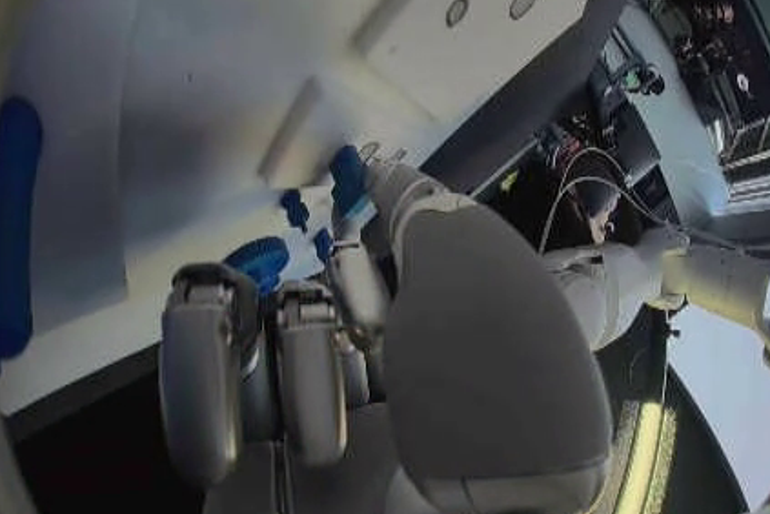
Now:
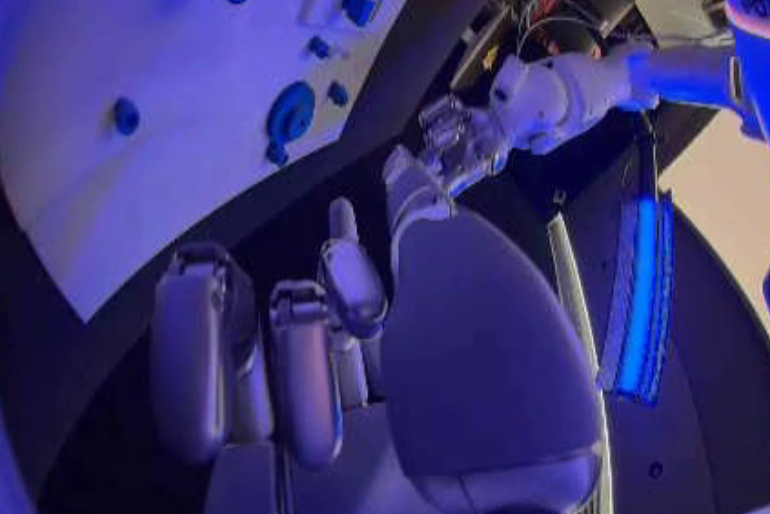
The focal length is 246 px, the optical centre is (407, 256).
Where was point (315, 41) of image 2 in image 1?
[290, 197]
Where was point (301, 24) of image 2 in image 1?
[259, 186]
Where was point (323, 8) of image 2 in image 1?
[297, 170]
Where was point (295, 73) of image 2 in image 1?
[256, 236]
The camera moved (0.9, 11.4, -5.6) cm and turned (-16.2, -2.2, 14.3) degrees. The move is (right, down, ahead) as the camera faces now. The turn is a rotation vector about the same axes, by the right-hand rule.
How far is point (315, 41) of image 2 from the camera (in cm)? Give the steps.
In image 1: (290, 197)
Lens distortion: too large to triangulate
Depth by eye ≈ 18.5 cm
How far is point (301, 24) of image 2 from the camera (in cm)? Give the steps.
In image 1: (259, 186)
Lens distortion: too large to triangulate
Depth by eye ≈ 15.8 cm
